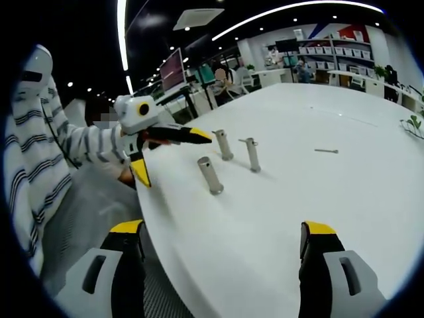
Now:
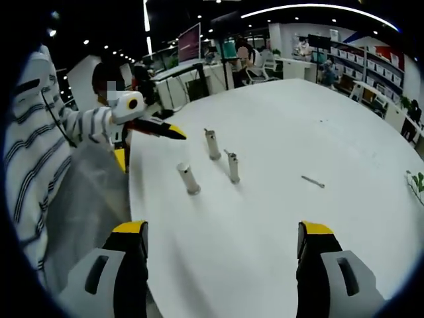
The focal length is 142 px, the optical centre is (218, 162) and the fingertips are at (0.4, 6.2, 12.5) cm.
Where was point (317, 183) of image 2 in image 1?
[331, 151]
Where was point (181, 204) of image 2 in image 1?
[209, 205]
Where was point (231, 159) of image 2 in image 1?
[250, 143]
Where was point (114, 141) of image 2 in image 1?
[129, 153]
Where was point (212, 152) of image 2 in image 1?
[225, 151]
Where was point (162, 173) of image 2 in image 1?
[182, 185]
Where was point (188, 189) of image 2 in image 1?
[211, 189]
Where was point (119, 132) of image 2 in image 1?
[133, 142]
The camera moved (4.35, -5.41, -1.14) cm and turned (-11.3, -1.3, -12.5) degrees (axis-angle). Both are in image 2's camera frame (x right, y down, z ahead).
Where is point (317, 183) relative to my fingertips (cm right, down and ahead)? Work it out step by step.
Match in image 1: (331, 151)
Lens distortion: large, but it mostly cancels out here
With the camera's turn undone = (331, 151) rotated by (11.3, 1.3, 12.5) degrees = (341, 148)
Parallax in y = 148 − 183 = -35 px
Pixels from centre = 148 − 162 = -14 px
Depth = (focal length × move down − pixels from centre × move ahead) / parallax = (142 × (-5.41) − (-14) × (-1.14)) / (-35) = (-768.22 − 15.96) / (-35) = -784.18 / (-35) = 22.4 cm
Right of the camera ≈ 19.3 cm
Down from the camera ≈ 4.1 cm
From the fingertips = (right, down, depth) − fingertips = (19.3, 4.1, 22.4) − (0.4, 6.2, 12.5) = (18.9, -2.1, 9.9) cm
Is that point where the fingertips would close? no
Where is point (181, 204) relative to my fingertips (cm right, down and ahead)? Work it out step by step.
Match in image 1: (209, 205)
Lens distortion: small
With the camera's turn undone = (209, 205) rotated by (11.3, 1.3, 12.5) degrees = (207, 173)
Parallax in y = 173 − 204 = -31 px
Pixels from centre = 173 − 162 = 11 px
Depth = (focal length × move down − pixels from centre × move ahead) / parallax = (142 × (-5.41) − 11 × (-1.14)) / (-31) = (-768.22 − (-12.54)) / (-31) = -755.68 / (-31) = 24.4 cm
Right of the camera ≈ -6.8 cm
Down from the camera ≈ 7.6 cm
From the fingertips = (right, down, depth) − fingertips = (-6.8, 7.6, 24.4) − (0.4, 6.2, 12.5) = (-7.2, 1.4, 11.9) cm
Is that point where the fingertips would close? no
